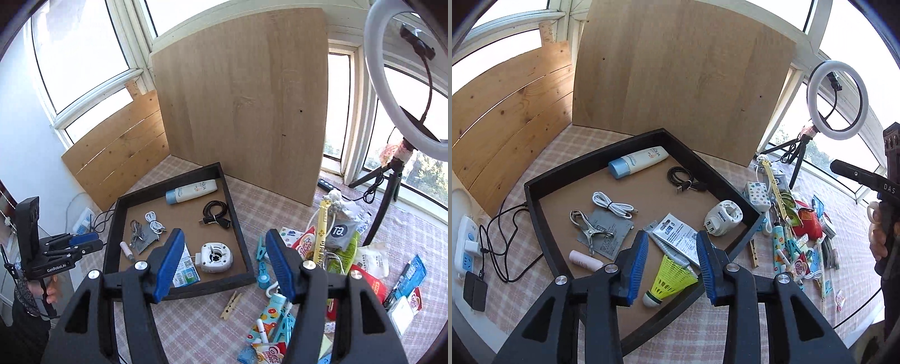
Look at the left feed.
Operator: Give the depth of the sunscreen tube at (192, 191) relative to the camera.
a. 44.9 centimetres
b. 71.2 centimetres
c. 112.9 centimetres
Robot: a
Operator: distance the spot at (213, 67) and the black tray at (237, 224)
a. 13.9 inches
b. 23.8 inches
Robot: a
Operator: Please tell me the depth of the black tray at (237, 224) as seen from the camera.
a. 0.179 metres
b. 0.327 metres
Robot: b
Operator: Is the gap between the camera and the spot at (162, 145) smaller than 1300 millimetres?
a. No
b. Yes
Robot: b
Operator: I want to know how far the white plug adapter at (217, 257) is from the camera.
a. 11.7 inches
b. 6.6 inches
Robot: a
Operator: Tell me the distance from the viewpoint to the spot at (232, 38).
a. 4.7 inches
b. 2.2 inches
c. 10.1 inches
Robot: c
